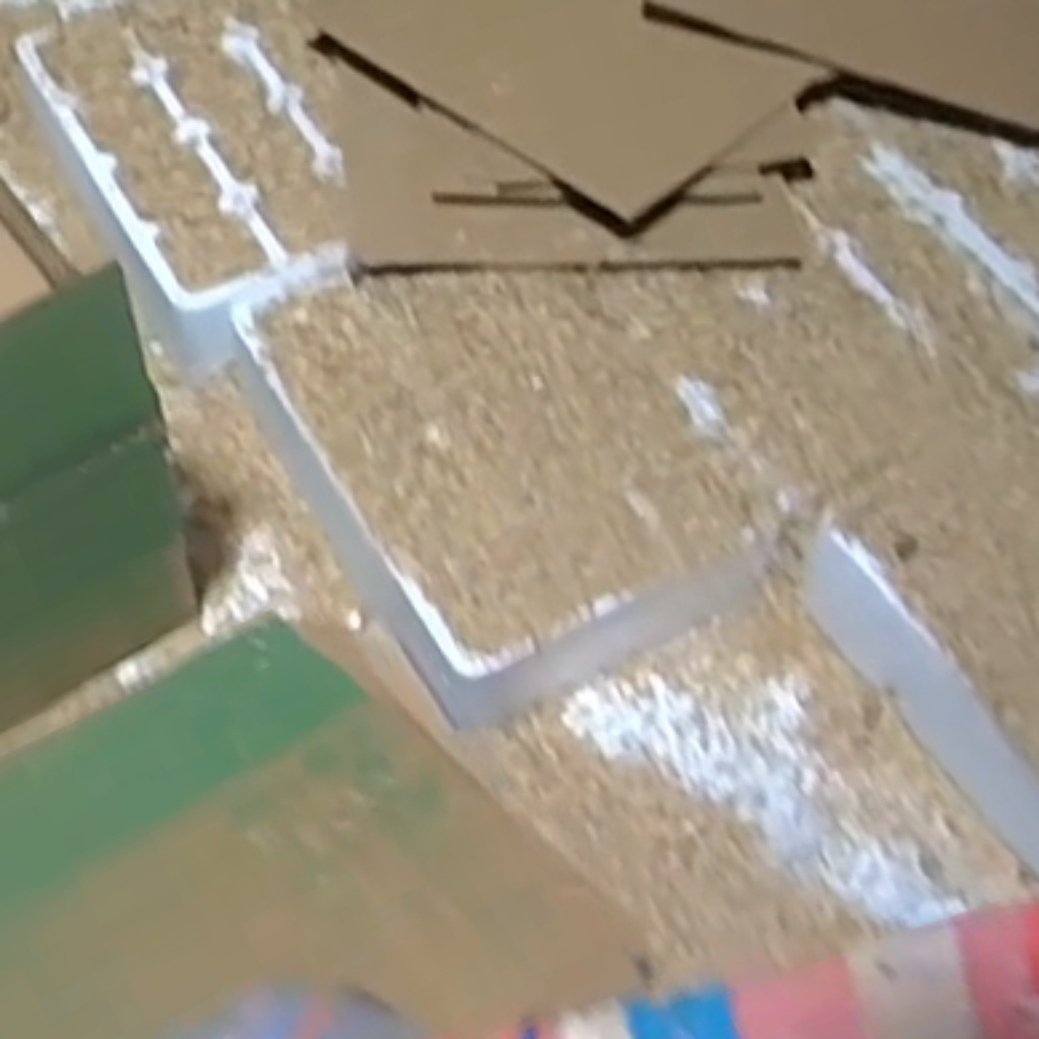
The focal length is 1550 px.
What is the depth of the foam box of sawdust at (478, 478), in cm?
76.9
